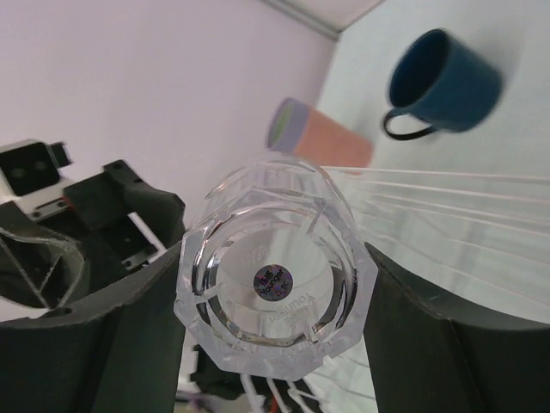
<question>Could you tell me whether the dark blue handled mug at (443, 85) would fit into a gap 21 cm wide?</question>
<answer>Yes.</answer>
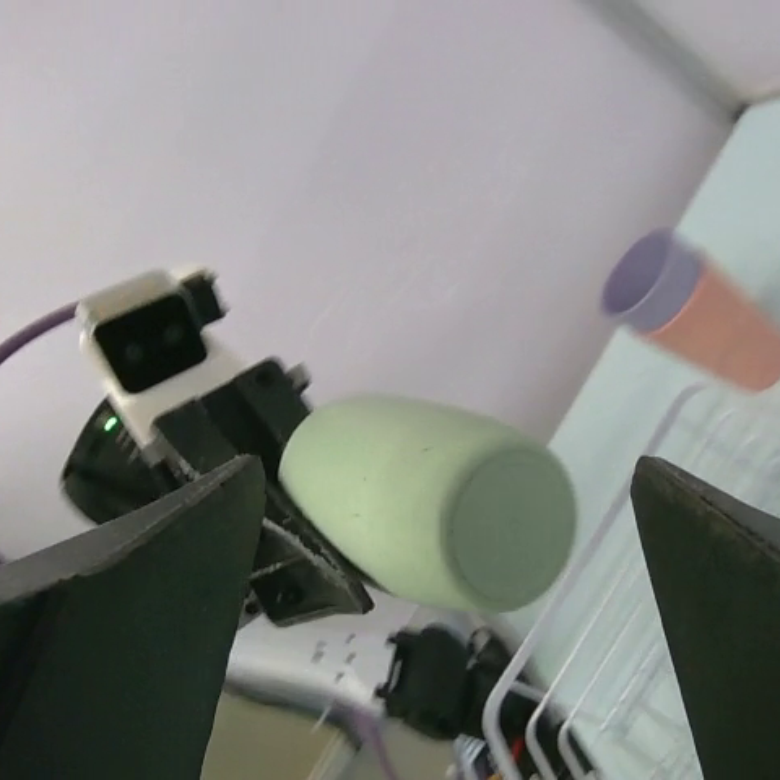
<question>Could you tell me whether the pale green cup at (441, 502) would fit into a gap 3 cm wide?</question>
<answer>No.</answer>
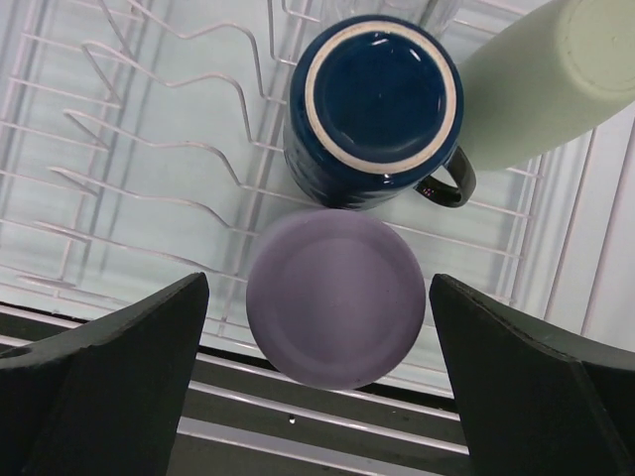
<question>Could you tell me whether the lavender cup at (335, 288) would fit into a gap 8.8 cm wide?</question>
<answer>Yes.</answer>
